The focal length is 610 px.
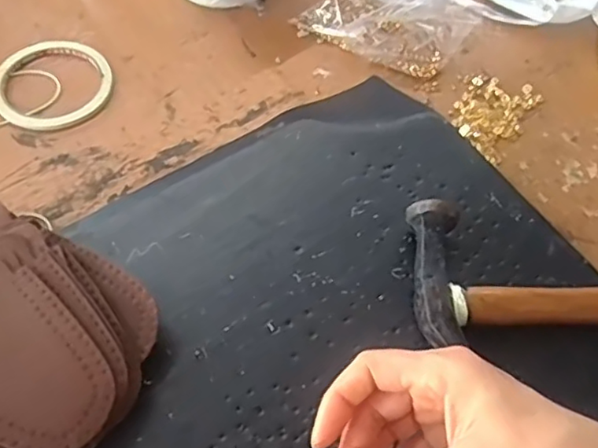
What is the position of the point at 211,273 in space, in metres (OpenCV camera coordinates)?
(-0.059, 0.034, 0.411)

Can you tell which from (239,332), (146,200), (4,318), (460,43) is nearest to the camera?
(4,318)

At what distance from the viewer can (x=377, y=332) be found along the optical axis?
1.283 feet

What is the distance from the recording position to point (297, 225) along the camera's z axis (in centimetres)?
43.1

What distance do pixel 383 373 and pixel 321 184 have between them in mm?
186

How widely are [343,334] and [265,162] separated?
144 mm

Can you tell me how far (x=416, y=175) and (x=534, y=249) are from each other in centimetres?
9.9

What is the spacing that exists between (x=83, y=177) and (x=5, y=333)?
154 millimetres

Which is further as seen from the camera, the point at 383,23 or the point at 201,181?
the point at 383,23

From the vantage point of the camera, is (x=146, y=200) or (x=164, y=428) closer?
(x=164, y=428)

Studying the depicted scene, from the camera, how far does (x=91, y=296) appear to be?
0.368 meters

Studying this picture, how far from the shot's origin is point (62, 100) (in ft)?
1.664

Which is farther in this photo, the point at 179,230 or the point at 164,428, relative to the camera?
the point at 179,230

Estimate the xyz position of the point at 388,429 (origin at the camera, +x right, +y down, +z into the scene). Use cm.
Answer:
(4.7, 10.8, 31.9)

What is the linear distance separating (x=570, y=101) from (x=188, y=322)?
0.374 m

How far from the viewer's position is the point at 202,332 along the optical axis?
390mm

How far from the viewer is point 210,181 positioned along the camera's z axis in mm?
449

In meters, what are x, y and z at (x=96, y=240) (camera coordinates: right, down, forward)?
(-0.138, 0.011, 0.421)

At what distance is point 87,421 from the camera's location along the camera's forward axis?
0.339 m

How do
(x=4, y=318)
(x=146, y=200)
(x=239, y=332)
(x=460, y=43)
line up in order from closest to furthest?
(x=4, y=318), (x=239, y=332), (x=146, y=200), (x=460, y=43)

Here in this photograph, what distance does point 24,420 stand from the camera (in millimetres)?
334

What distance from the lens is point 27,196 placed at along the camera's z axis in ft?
1.510

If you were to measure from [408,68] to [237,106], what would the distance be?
153mm
